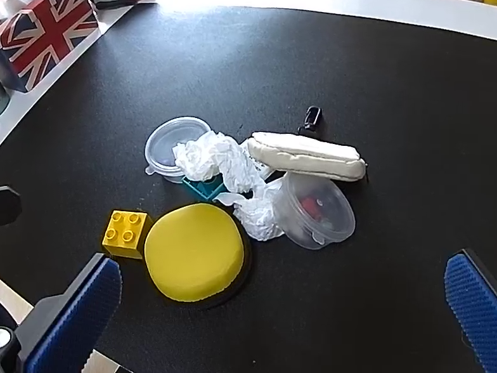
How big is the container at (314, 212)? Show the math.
True size ≈ 5.6 cm
Opposite edges: (273, 205), (354, 220)
Size in pixels = √((354 − 273)² + (220 − 205)²) = 82 px
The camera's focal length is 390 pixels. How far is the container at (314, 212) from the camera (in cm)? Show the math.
Distance = focal length × true size ÷ size in pixels = 390 × 5.6 ÷ 82 = 26.6 cm
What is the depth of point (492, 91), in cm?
35.4
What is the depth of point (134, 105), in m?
0.403
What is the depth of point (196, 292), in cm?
23.4
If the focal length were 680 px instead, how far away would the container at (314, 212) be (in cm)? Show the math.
Distance = focal length × true size ÷ size in pixels = 680 × 5.6 ÷ 82 = 46.4 cm
